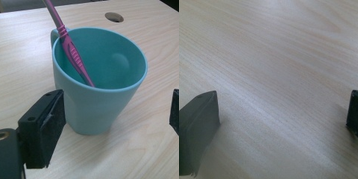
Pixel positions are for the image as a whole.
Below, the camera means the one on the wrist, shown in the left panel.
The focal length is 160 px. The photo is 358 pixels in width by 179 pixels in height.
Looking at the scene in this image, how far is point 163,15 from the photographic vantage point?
0.464 m

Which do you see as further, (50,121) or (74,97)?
(74,97)

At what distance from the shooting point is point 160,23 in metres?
0.429

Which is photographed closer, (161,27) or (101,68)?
(101,68)

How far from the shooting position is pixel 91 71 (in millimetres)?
210

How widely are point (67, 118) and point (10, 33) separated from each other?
0.213m

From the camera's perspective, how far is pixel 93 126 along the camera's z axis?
17.6 cm

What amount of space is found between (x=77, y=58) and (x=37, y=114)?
0.332 feet

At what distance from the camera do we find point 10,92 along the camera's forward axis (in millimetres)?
227

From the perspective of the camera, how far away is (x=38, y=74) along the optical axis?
0.255 meters

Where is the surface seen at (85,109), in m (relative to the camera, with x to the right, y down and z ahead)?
(-0.003, 0.017, 0.144)

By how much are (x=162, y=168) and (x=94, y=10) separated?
0.379 meters

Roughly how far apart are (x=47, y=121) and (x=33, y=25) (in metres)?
0.309

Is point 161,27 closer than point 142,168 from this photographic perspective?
No

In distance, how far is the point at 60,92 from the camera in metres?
0.094

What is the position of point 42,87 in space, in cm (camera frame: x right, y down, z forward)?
(-6.7, -0.3, 24.0)

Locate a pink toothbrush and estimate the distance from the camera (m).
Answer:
(69, 48), 0.155 m

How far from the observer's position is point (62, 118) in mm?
94
